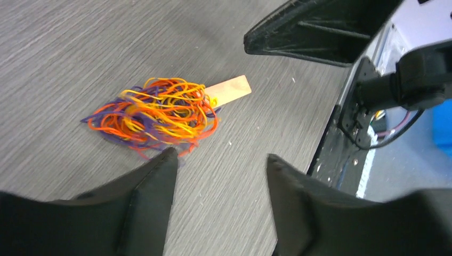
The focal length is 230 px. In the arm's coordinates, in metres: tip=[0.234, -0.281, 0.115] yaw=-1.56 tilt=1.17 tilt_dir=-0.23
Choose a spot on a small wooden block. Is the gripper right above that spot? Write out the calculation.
Small wooden block: at (233, 89)
Spot straight below the gripper: (172, 166)
Offset right in the image ≈ 0.065 m
Offset up in the image ≈ 0.094 m
Image right, in the arm's axes = (cos(yaw), sin(yaw)) = (cos(-1.56), sin(-1.56)) = (0.011, -1.000)
Image up, in the arm's axes = (-sin(yaw), cos(yaw)) = (1.000, 0.011)
Move = offset right · image right + offset up · image up = 0.065 · (0.011, -1.000) + 0.094 · (1.000, 0.011) = (0.095, -0.064) m
Target = tip + move = (0.234, -0.281) + (0.095, -0.064) = (0.329, -0.345) m
Distance to move = √(0.095² + (-0.064)²) = 0.115 m
Lined up (within 0.02 m)? 0.115 ≥ 0.02, so no
